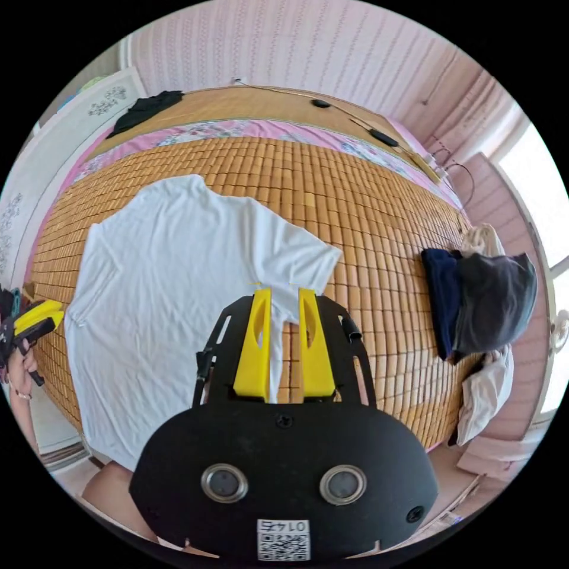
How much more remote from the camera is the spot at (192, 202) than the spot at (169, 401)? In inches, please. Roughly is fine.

About 4 in

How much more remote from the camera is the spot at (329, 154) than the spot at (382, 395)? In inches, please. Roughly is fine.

About 6 in

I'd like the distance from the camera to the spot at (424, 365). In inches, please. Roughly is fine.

About 9 in

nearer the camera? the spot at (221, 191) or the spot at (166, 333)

The spot at (166, 333)

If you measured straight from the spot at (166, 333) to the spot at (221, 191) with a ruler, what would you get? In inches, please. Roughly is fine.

About 11 in

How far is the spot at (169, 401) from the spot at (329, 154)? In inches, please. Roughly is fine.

About 25 in

